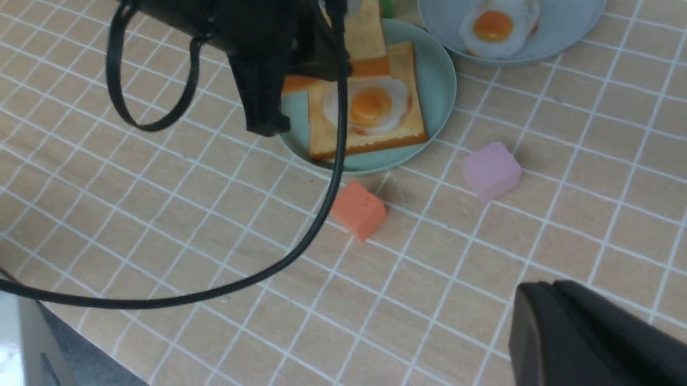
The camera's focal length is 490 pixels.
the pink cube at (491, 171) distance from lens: 16 inches
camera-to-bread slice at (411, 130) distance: 18 inches
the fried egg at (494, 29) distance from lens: 19 inches
